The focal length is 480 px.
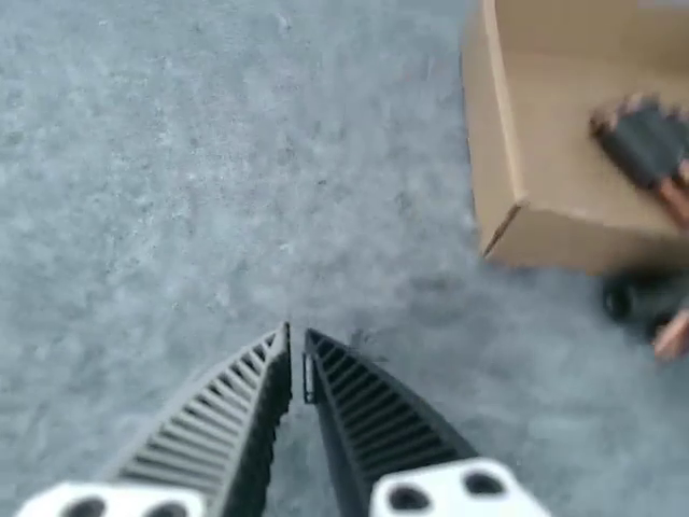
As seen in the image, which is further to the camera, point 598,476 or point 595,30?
point 595,30

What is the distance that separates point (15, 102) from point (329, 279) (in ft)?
0.61

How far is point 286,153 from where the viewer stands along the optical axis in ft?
0.78

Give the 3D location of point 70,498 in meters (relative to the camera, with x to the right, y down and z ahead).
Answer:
(-0.039, 0.034, 0.069)

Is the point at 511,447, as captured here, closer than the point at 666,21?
Yes

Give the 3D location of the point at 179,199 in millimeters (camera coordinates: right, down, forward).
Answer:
(-75, -27, 220)

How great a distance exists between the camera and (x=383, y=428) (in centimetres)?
9.1

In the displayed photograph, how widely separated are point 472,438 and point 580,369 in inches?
2.12

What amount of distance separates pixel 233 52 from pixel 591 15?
0.662ft

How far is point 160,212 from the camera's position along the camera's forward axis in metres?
0.22

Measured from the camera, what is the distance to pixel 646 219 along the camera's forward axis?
0.23 metres

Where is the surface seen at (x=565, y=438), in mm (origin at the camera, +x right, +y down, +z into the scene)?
(81, 66, 179)

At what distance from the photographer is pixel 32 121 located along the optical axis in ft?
0.78

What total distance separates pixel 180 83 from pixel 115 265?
11.1 cm

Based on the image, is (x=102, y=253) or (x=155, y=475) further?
(x=102, y=253)

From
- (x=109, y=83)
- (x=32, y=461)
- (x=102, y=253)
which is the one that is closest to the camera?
(x=32, y=461)

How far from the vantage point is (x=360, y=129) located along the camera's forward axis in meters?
0.25

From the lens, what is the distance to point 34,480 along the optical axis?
6.36 inches

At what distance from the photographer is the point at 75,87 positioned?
251mm

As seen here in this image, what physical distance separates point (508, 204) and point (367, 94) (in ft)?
0.38

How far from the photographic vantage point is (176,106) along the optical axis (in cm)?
25.0

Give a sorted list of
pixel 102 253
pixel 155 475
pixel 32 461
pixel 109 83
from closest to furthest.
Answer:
pixel 155 475 < pixel 32 461 < pixel 102 253 < pixel 109 83

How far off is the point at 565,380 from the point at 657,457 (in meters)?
0.04
